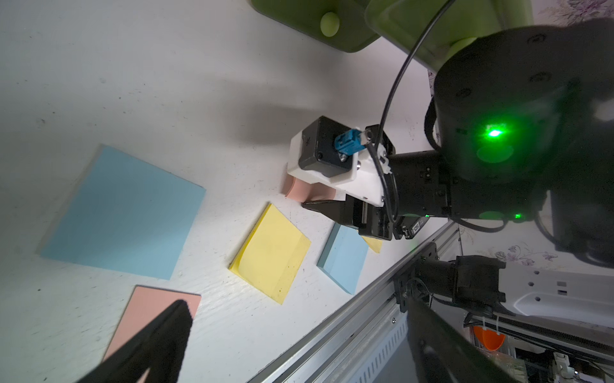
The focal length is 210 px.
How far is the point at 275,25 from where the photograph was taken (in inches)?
10.55

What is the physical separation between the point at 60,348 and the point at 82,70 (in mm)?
177

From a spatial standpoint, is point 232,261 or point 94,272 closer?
point 94,272

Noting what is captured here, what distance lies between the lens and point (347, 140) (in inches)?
6.06

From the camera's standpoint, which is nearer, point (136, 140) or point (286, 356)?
point (136, 140)

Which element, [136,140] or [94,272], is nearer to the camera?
[94,272]

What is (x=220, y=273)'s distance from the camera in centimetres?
20.6

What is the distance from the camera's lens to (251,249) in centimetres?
22.1

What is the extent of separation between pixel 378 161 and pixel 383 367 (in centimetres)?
37.6

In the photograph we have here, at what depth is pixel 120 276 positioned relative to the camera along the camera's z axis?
15.9 centimetres

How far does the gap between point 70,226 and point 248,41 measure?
0.739 ft

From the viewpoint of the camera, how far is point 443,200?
17.0cm

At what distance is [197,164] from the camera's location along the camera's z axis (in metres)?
0.199

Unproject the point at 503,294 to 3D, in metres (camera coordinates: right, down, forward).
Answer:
(0.323, 0.160, 0.346)

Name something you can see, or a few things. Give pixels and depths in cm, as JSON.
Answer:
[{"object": "blue note", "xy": [122, 212], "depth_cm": 16.1}]

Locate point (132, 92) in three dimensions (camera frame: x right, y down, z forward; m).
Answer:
(-0.137, -0.072, 0.171)

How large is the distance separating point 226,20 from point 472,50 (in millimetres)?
226

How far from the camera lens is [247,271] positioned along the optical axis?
21.5cm
